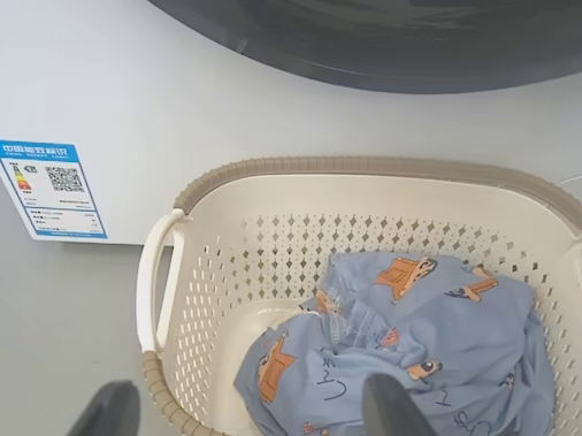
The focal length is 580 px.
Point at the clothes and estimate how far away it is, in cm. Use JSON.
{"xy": [429, 353], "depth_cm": 34.4}
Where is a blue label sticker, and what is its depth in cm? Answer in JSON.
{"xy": [47, 188], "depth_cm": 44.8}
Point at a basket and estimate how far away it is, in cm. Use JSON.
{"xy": [383, 168], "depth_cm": 39.8}
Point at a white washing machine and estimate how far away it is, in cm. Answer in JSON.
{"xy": [82, 66], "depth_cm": 35.5}
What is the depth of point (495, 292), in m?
0.376
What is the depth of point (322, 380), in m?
0.342
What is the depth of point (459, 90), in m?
0.312
